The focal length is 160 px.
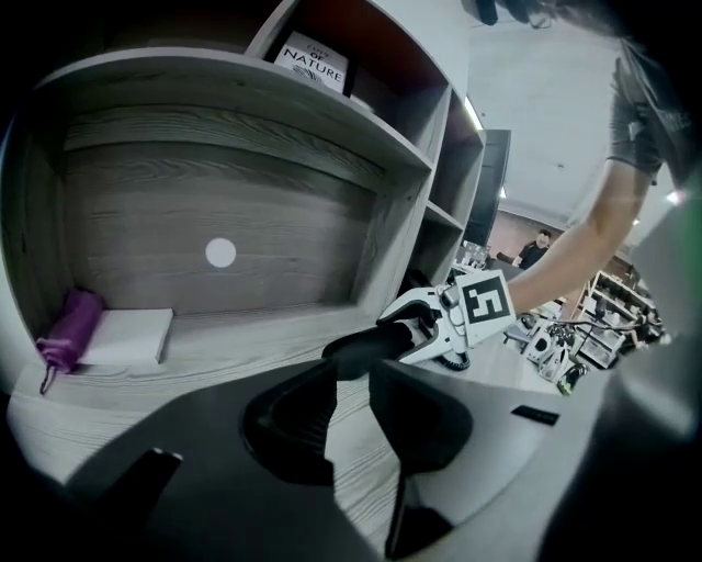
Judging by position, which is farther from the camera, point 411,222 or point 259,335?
point 411,222

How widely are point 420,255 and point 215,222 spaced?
0.561m

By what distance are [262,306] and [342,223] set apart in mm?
240

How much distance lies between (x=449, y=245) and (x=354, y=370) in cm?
45.9

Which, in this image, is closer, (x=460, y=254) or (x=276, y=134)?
(x=276, y=134)

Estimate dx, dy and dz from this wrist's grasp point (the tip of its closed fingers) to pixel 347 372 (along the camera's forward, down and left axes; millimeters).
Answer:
(99, 72, 16)

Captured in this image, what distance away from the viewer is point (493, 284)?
16.9cm

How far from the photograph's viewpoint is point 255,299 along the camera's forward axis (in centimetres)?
29.4

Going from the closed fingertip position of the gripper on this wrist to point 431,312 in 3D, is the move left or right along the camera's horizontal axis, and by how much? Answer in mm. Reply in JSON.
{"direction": "right", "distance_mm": 116}

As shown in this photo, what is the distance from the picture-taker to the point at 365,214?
362 mm

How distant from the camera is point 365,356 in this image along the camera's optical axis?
21.7 centimetres

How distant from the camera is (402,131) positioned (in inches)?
11.34

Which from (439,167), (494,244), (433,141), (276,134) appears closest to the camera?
(276,134)

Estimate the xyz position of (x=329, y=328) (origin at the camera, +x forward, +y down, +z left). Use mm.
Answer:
(310, 93, 46)

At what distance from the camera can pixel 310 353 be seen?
240mm

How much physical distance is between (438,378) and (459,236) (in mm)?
502

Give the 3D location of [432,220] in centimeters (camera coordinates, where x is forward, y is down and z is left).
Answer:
(43.1, -17.4, -22.6)

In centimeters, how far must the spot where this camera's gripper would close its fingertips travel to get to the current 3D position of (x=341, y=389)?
12.7

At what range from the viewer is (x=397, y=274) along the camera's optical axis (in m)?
0.328

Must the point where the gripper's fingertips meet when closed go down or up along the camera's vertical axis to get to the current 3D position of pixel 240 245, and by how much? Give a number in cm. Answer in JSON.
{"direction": "up", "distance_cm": 11.3}

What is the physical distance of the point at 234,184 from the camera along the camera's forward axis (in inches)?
7.80

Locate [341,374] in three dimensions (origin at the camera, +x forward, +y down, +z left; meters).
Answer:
(0.208, 0.128, 0.016)

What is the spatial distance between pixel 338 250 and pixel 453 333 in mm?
273

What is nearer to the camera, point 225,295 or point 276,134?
point 276,134

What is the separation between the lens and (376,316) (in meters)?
0.374

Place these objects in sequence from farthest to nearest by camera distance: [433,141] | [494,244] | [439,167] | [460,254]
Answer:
1. [494,244]
2. [460,254]
3. [439,167]
4. [433,141]

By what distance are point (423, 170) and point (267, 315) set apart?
403mm
